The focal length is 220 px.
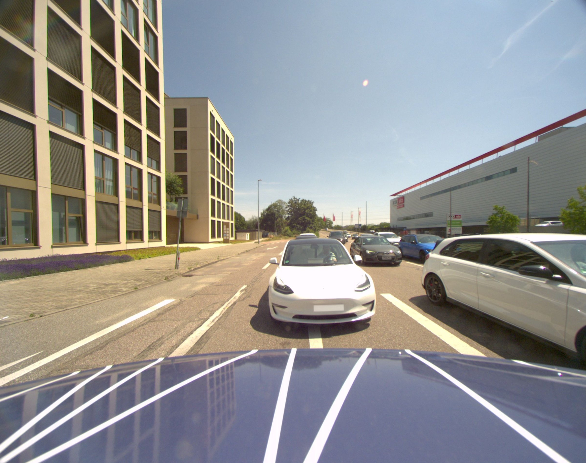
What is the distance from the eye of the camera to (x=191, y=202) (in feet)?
116

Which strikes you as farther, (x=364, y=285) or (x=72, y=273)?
(x=72, y=273)

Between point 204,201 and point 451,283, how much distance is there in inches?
1421

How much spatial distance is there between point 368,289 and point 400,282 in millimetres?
4085

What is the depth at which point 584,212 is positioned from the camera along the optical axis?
2526cm

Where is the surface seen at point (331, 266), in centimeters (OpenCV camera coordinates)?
(97, 90, 557)

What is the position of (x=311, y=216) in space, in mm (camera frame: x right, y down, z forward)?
(6292, -5160, 76397)

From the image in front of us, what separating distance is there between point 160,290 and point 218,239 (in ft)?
107

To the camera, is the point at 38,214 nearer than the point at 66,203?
Yes

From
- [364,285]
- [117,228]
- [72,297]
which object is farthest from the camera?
[117,228]

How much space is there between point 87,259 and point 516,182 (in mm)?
99264

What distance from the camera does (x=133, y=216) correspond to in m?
19.2

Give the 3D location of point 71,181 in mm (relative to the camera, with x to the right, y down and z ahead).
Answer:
(-13817, -3115, 13976)

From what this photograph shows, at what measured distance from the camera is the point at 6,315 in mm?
4985

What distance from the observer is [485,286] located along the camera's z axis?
319cm

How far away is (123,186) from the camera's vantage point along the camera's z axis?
1790 centimetres

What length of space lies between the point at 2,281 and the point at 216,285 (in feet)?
23.3

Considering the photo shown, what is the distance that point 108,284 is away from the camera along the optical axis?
8.18m

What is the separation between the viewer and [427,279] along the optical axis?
4813 millimetres

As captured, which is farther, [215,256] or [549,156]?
[549,156]

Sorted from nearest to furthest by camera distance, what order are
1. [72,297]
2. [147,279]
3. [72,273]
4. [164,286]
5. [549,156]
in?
[72,297]
[164,286]
[147,279]
[72,273]
[549,156]

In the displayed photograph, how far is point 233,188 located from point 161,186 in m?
25.6

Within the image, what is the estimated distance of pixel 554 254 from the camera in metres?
2.99
